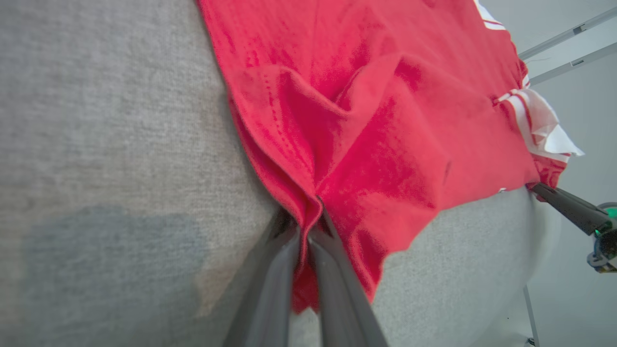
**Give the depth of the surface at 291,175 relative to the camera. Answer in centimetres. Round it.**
8 cm

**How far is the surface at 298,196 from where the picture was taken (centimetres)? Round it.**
9 cm

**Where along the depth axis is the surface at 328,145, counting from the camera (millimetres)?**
91 mm

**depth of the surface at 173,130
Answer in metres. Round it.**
0.07 m

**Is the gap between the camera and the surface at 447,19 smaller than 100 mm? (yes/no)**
no

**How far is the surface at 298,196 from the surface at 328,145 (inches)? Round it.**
1 in

